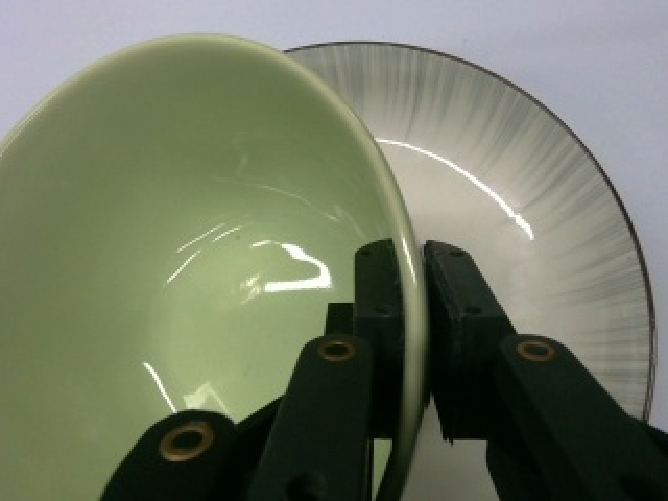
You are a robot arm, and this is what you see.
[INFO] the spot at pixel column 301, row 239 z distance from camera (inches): 5.1
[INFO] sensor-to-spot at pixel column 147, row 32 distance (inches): 9.1
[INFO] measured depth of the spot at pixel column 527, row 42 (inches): 6.7
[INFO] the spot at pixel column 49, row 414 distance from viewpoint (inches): 4.2
